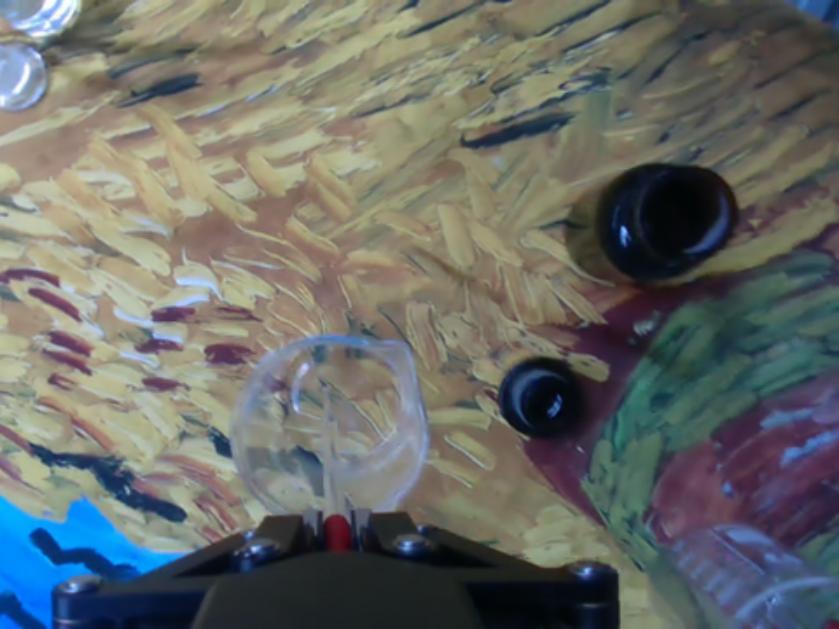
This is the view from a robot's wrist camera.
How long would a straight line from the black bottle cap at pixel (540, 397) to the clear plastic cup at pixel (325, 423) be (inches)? ~4.7 inches
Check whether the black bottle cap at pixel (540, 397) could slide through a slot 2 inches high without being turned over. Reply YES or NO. YES
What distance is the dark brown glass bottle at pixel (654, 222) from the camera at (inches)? ~13.5 inches
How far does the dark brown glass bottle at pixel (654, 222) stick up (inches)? ~4.0 inches
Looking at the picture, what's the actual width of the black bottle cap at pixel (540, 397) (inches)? ~1.7 inches
